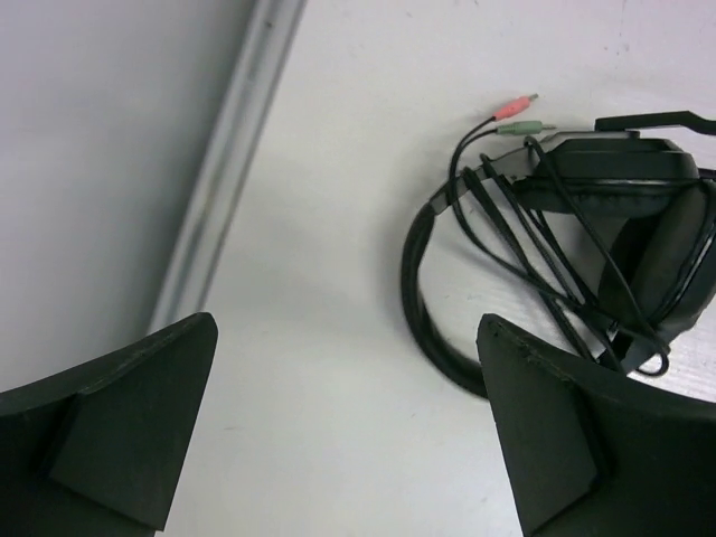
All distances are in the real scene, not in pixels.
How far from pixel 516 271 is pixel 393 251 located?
0.083 m

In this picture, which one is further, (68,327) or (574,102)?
(68,327)

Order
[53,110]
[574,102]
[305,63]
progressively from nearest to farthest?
[53,110]
[574,102]
[305,63]

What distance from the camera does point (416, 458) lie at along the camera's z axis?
11.84 inches

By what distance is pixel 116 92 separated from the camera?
0.291 metres

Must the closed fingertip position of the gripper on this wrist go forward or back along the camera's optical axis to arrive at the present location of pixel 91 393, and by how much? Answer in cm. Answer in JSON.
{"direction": "back", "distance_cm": 6.5}

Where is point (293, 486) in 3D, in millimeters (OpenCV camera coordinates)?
(-46, 158, 314)

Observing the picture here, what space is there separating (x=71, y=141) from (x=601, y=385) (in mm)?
315

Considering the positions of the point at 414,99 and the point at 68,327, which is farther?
the point at 68,327

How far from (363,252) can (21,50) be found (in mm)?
223

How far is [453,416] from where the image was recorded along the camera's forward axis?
297mm

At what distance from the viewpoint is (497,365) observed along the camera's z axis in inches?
5.01

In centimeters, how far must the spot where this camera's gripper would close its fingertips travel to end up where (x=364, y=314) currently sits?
15.8

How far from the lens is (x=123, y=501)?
94mm

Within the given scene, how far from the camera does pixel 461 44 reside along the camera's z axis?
0.977ft

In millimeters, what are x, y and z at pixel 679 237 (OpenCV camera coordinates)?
(160, -15, 213)

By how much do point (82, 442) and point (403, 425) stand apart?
0.249m

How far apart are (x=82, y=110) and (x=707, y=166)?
0.400m

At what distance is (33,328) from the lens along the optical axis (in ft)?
0.976

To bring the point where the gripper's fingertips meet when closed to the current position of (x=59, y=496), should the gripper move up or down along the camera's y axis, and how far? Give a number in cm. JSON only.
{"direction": "down", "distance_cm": 2.3}

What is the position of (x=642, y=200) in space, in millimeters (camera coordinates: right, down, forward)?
(149, -35, 223)

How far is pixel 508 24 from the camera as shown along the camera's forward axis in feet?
0.964

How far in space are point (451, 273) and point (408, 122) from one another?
108 mm

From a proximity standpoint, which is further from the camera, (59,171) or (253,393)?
(253,393)

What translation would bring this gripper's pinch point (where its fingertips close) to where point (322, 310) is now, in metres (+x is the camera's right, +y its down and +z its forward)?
(-0.018, 0.013, 0.161)

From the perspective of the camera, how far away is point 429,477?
11.79 inches

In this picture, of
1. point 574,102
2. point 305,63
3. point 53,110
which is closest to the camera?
point 53,110
